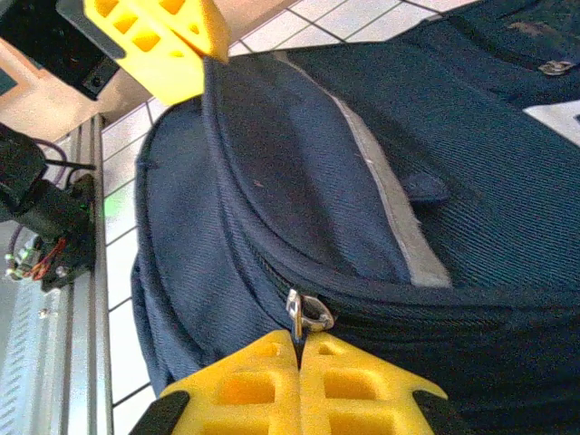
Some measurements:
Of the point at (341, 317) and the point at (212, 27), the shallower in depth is the point at (341, 317).
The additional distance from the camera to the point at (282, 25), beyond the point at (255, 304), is 49.1 centimetres.
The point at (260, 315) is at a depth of 10.3 centimetres.
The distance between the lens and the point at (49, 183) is 43.4 centimetres.
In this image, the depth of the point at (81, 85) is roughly 20.0 centimetres.
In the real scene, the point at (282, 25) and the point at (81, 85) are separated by 48.1 centimetres, point to point.
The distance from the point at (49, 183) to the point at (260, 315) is 44.4 centimetres.
